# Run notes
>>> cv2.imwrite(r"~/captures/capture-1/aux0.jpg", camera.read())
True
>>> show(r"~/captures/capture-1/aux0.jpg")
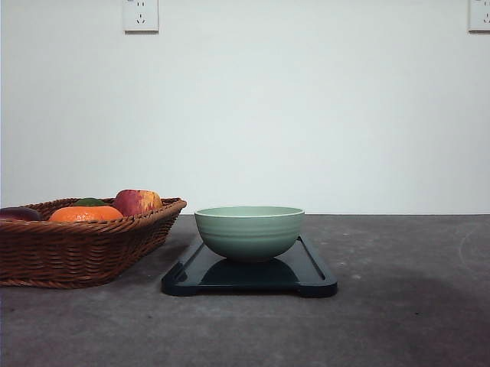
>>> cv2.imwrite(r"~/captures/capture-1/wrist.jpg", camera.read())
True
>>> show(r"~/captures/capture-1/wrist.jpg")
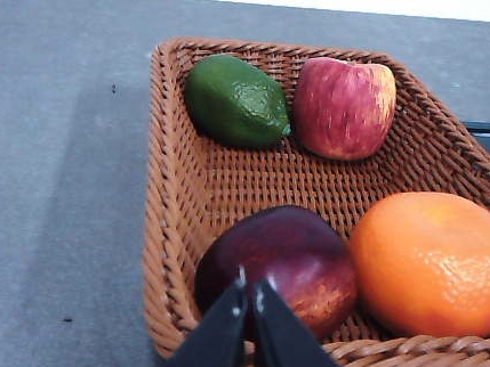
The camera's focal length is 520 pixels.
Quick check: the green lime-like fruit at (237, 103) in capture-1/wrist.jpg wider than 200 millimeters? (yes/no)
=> no
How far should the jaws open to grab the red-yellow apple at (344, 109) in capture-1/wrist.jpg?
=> Around 68 millimeters, I'd say.
